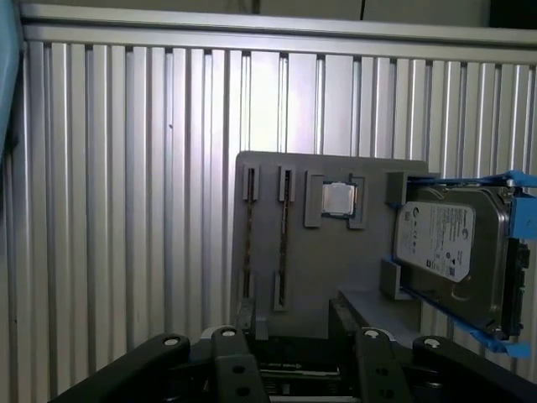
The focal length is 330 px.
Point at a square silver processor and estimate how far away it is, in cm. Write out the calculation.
Pixel: (338, 193)
Endpoints: (338, 182), (338, 215)
Size in the image = 215 - 182 = 33 px
Physical size ≈ 3.3 cm
Distance from the camera = focal length · physical size / size in the image = 330 · 3.3 / 33 = 33.0 cm
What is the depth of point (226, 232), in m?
0.349
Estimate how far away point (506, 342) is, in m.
0.209
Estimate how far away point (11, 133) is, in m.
0.329
